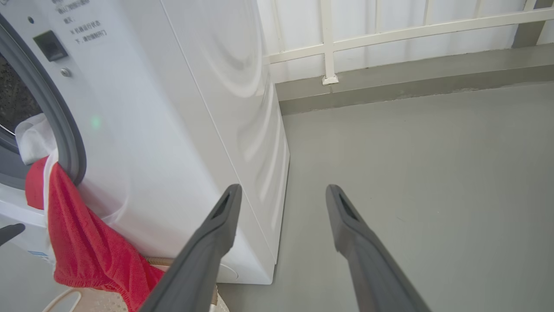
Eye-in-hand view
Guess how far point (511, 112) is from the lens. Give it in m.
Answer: Around 0.711 m.
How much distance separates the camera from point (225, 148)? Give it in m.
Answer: Around 0.278 m.
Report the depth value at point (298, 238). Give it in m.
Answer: Around 0.507 m.
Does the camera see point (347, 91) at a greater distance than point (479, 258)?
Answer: Yes.
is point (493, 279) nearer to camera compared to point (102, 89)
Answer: No.
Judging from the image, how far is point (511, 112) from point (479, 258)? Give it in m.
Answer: Around 0.632 m.
